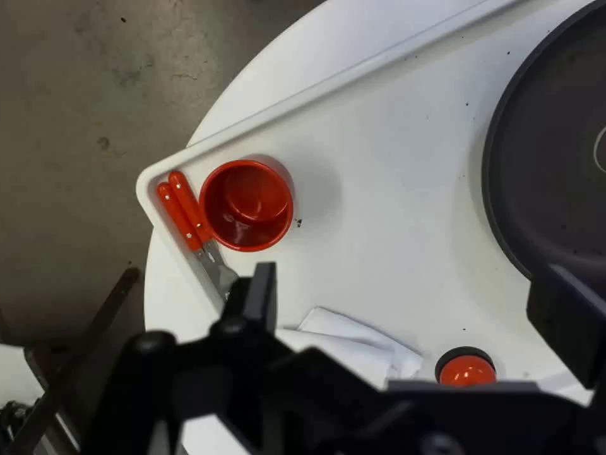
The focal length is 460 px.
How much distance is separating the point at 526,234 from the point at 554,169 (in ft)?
0.246

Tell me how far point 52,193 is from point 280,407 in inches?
55.05

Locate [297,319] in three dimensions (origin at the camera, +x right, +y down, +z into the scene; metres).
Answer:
(-0.006, 0.114, 0.573)

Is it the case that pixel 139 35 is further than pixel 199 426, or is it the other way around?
pixel 139 35

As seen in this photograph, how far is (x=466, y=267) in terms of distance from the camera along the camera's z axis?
531 mm

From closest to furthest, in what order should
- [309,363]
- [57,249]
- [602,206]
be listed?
[309,363] < [602,206] < [57,249]

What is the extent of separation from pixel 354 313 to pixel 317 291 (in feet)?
0.176

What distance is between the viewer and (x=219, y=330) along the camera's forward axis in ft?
0.369

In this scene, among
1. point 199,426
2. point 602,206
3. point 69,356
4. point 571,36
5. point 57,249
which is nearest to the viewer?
point 571,36

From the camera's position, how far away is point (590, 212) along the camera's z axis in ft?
1.620

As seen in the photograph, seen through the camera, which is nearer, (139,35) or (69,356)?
(69,356)

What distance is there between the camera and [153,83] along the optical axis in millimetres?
1185

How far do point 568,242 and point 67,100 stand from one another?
3.941 feet

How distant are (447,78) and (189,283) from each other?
0.375 meters

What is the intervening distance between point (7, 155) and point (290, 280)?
109.7 cm

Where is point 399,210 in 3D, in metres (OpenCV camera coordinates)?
(0.108, -0.019, 0.517)

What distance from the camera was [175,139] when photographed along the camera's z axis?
4.048 ft

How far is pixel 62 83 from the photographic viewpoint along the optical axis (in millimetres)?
1203

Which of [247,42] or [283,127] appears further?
[247,42]

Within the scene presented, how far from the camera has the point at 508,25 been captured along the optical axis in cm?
44.5

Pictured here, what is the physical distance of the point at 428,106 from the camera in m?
0.479

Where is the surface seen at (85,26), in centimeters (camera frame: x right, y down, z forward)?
(-53.3, -49.4, 115.2)

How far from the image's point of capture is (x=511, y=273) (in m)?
0.527
